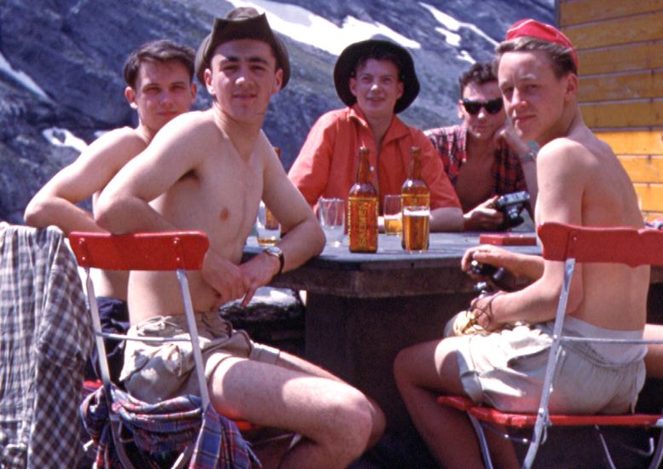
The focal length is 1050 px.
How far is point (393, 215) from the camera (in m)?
4.375
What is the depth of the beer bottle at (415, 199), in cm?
380.7
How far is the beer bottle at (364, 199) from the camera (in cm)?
347.5
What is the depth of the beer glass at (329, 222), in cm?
397.3
